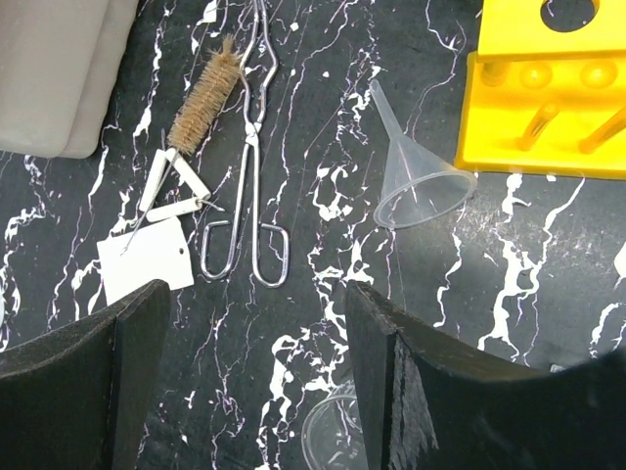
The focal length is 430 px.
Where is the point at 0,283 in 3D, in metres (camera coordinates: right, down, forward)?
(-0.331, 0.051, 0.418)

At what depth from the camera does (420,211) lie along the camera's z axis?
295mm

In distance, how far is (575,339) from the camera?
0.884 feet

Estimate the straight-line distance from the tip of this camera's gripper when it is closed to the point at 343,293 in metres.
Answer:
0.17

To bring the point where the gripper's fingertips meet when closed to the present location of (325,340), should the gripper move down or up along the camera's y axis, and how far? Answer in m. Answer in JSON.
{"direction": "down", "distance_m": 0.059}

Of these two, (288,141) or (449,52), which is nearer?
(449,52)

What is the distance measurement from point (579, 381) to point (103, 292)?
40.3cm

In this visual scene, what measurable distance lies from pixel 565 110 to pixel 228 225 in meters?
0.24

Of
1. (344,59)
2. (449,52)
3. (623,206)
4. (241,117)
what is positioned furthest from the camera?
(241,117)

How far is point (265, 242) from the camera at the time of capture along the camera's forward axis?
13.03 inches

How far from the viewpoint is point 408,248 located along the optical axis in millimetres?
300

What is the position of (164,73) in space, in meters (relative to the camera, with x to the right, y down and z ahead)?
(-0.131, -0.142, 0.364)

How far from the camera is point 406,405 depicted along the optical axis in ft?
0.27

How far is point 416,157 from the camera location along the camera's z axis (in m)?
0.27

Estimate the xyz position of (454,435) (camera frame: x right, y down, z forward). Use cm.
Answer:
(2.0, 2.9, 6.2)

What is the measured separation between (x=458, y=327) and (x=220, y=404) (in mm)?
194

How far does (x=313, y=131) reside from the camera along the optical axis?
1.059ft

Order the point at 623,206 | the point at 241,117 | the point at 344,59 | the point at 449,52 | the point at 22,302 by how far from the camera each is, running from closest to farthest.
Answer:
the point at 623,206, the point at 449,52, the point at 344,59, the point at 241,117, the point at 22,302

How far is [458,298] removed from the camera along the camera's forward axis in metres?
0.29

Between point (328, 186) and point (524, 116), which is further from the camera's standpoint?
point (328, 186)

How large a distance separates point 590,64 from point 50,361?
306mm

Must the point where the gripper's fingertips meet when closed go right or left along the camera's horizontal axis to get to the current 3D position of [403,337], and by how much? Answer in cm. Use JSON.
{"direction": "right", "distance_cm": 4.0}

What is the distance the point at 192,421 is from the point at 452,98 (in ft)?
1.05

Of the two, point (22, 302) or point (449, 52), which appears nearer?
point (449, 52)

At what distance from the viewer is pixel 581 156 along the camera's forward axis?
260 mm

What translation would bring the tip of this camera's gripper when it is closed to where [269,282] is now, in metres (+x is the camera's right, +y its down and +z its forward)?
(-0.013, 0.018, 0.179)

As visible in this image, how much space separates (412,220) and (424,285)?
4.5 centimetres
